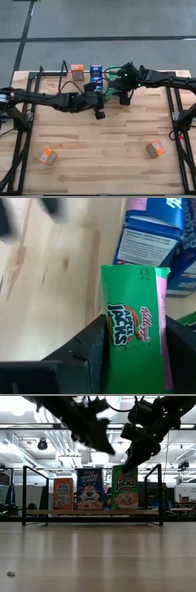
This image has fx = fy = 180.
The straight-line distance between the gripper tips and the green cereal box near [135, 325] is 0.9 in.
